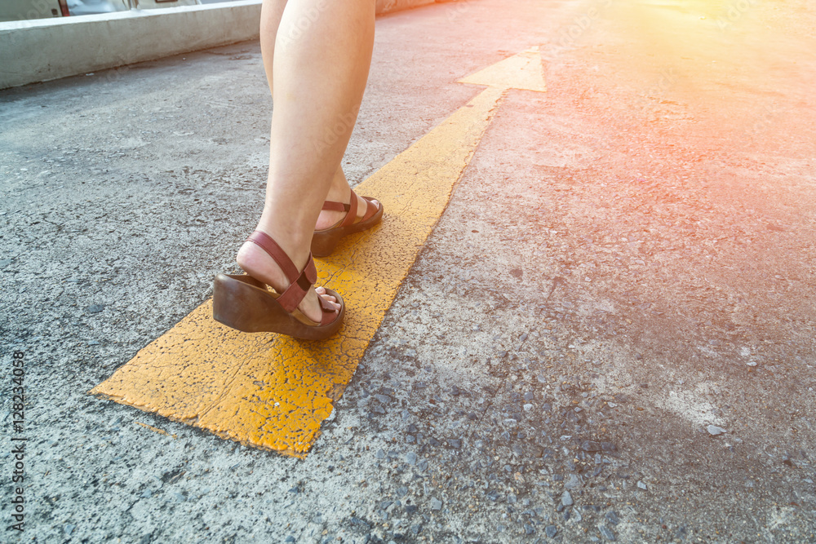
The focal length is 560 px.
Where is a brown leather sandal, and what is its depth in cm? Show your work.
Pixel: (274, 306)
Endpoints: (214, 288), (344, 314)
Size in pixels = √((344 − 214)² + (314 − 288)²) = 133 px
Real size ≈ 19.6 cm
Depth = focal length × real size / size in pixels = 560 × 19.6 / 133 = 82.5 cm
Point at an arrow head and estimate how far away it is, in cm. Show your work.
Pixel: (512, 72)
Endpoints: (458, 81), (543, 68)
Size in pixels = √((543 − 458)² + (81 − 68)²) = 86 px
Real size ≈ 43.7 cm
Depth = focal length × real size / size in pixels = 560 × 43.7 / 86 = 284.6 cm
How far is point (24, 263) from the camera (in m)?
1.10
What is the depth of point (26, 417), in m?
0.79
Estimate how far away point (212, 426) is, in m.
0.80
